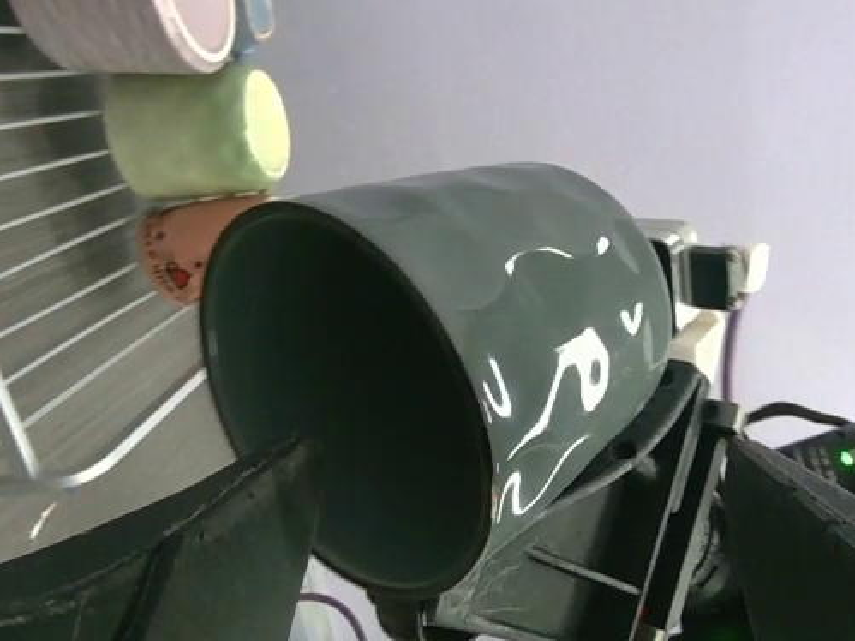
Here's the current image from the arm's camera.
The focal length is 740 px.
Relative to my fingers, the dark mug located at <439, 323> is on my left.
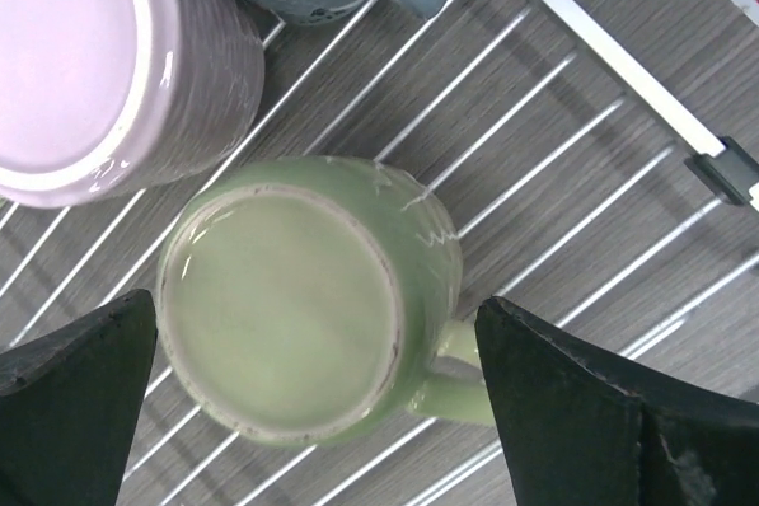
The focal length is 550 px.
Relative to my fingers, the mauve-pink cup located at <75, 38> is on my left.
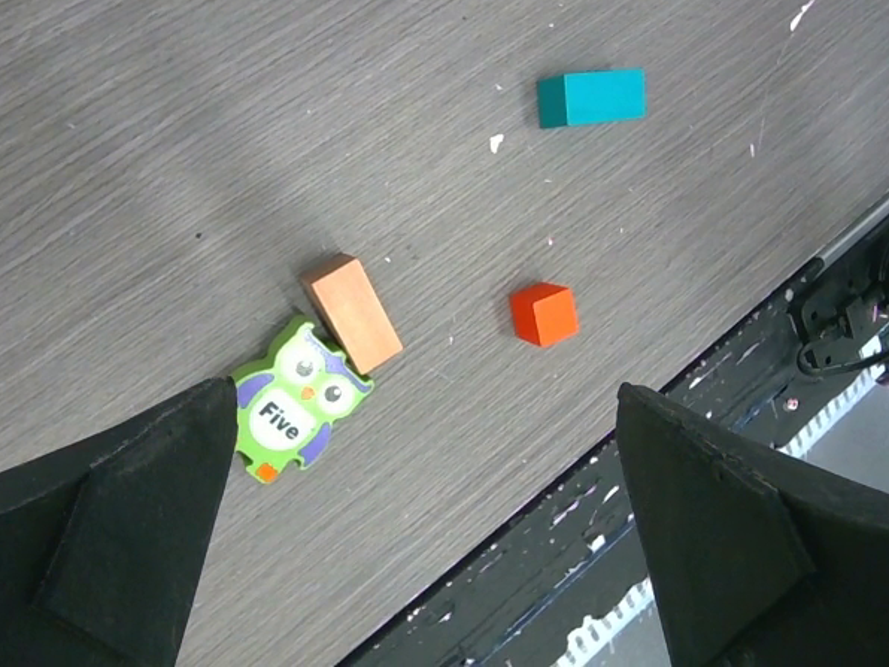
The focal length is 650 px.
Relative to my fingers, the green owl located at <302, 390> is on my left.
